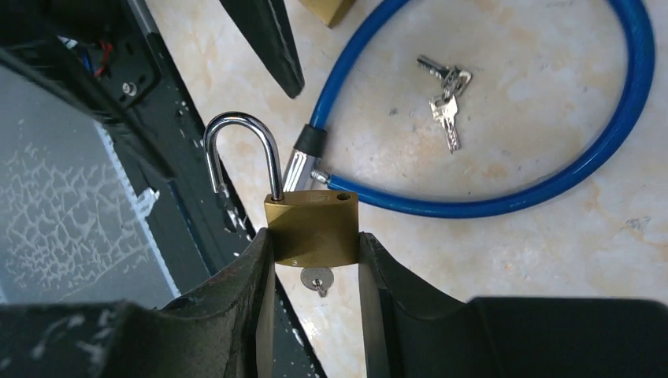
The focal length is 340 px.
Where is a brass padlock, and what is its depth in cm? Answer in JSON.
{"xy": [312, 216], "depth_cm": 13.0}
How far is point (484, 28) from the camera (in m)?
0.228
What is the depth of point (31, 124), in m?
0.432
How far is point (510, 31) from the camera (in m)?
0.222
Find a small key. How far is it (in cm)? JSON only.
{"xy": [443, 105], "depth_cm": 24.1}
